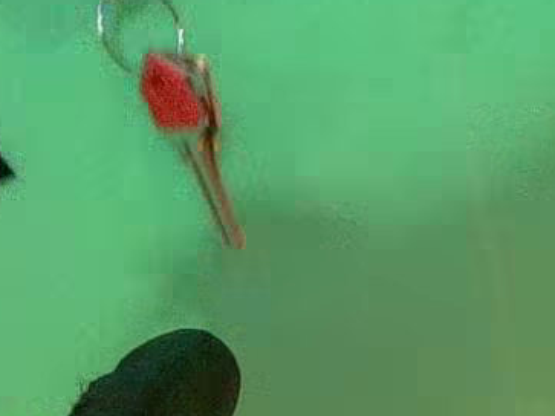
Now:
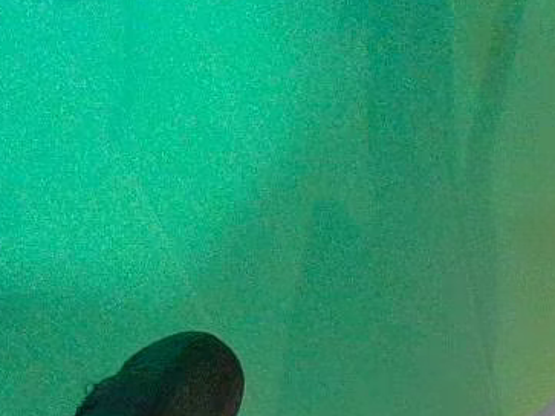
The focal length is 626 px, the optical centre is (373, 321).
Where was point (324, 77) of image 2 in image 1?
out of view
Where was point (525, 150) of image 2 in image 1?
out of view
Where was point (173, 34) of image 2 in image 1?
out of view
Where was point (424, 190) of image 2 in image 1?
out of view
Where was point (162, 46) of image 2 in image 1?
out of view
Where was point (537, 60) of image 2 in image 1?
out of view
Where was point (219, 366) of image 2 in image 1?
on the gripper
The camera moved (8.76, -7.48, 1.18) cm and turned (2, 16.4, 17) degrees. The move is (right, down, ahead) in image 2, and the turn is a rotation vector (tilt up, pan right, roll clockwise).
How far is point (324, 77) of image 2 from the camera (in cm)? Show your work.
Match in image 1: out of view, so can't triangulate
Depth by eye ≈ 20.7 cm
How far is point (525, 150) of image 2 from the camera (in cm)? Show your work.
Match in image 1: out of view, so can't triangulate
Depth by eye ≈ 27.7 cm
